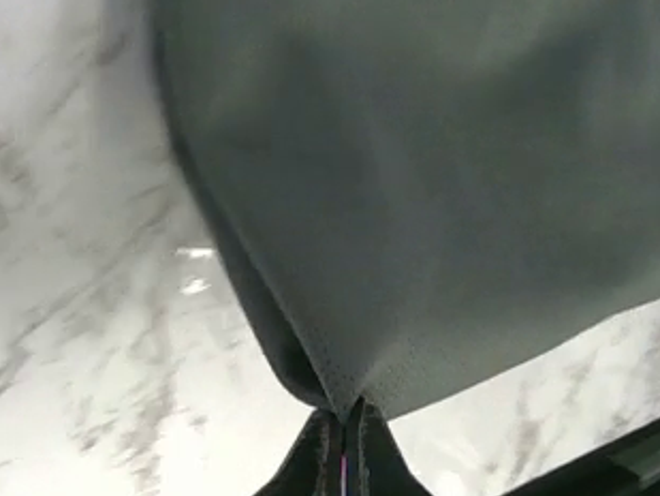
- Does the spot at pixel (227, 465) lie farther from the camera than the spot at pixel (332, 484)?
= yes
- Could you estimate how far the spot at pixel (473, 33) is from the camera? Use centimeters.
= 20.7
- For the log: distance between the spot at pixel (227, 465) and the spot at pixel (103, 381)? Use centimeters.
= 4.9
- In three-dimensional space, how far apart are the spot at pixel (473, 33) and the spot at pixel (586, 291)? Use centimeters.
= 8.1
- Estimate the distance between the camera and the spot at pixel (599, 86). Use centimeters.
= 24.0
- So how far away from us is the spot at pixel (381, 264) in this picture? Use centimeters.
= 18.4
